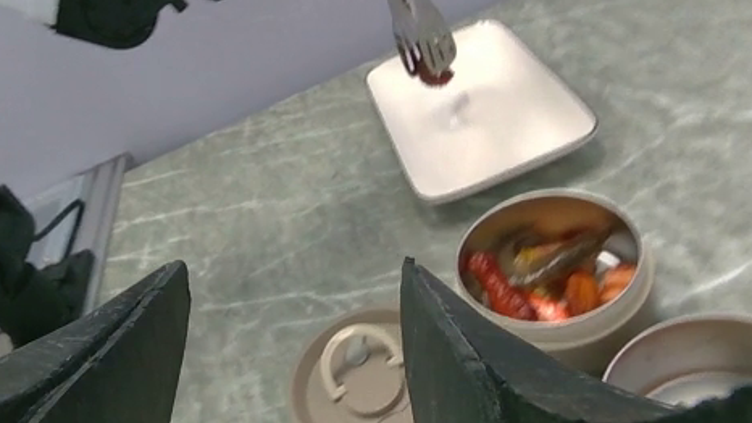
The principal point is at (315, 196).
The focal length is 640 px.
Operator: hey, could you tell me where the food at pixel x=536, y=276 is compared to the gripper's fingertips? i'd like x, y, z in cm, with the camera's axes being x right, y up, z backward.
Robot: (14.8, -3.3, -25.6)
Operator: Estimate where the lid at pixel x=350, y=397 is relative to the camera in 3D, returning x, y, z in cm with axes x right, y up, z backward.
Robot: (2.4, -13.0, -40.8)
